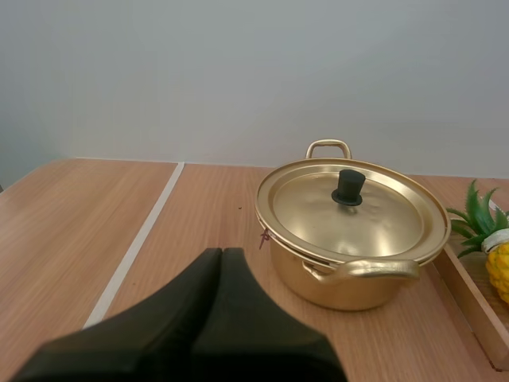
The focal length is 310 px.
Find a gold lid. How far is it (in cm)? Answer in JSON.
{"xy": [398, 222], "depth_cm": 25.8}
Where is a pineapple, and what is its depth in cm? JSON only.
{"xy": [485, 231], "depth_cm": 28.6}
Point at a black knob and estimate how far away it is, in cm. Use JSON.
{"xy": [347, 195], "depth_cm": 27.2}
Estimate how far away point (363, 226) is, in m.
0.250
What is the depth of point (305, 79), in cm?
41.9
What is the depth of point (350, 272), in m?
0.196
